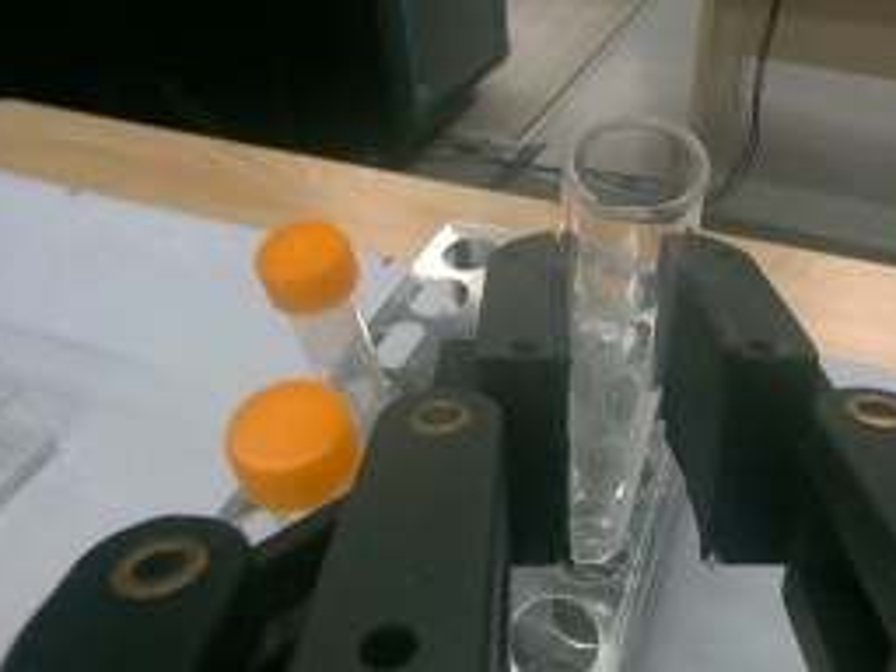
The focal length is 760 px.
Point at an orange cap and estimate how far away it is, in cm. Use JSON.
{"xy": [288, 435], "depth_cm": 12.7}
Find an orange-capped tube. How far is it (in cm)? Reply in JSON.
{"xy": [306, 257], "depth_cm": 16.6}
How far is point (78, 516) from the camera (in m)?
0.266
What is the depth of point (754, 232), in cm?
158.0
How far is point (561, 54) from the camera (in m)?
2.286
